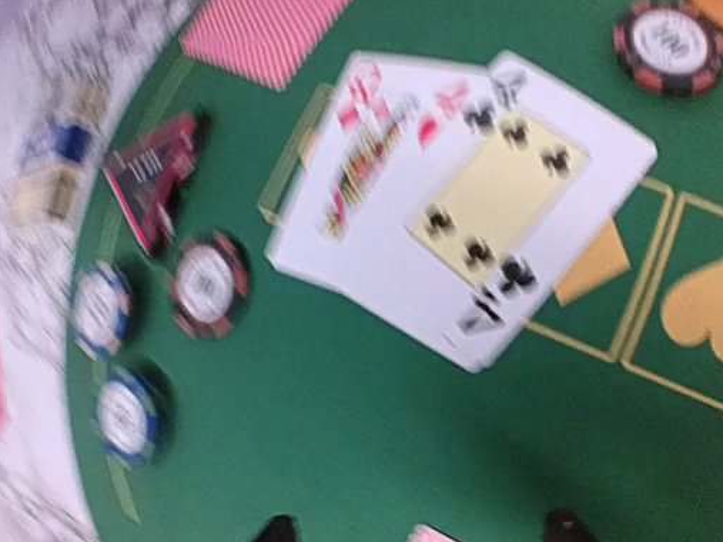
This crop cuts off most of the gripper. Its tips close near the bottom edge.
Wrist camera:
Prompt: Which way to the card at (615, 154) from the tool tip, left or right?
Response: Going by the photo, right.

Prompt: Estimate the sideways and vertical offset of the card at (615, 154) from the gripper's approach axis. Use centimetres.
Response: Shift 6.1 centimetres right and 6.4 centimetres up.

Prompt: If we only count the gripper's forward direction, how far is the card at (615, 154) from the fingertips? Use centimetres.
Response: Something like 8.4 centimetres.

